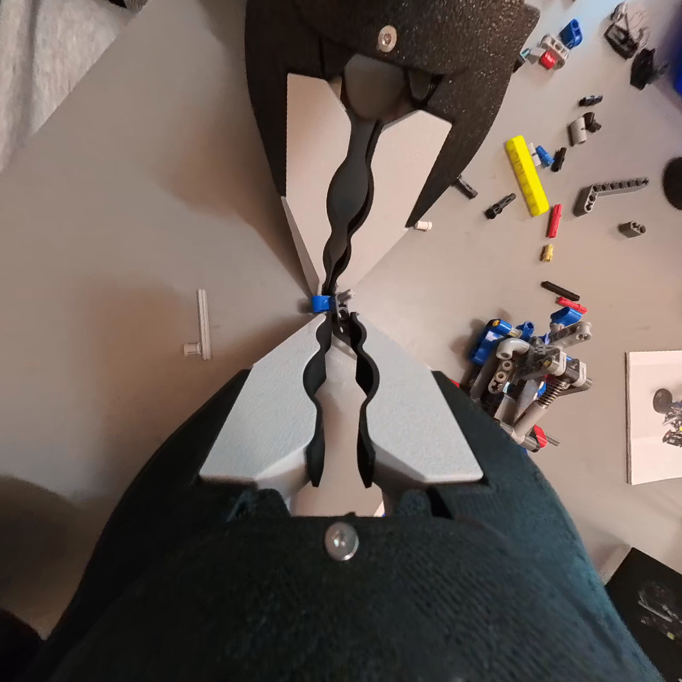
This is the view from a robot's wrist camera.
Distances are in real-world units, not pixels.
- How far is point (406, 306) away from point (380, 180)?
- 8.6 centimetres
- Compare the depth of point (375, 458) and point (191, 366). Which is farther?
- point (191, 366)
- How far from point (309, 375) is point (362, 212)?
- 8.3 centimetres
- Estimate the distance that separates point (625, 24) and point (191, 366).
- 40.1 centimetres
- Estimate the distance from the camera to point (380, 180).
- 11.9 centimetres
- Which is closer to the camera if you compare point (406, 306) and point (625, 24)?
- point (406, 306)
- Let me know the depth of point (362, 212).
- 13.4 centimetres
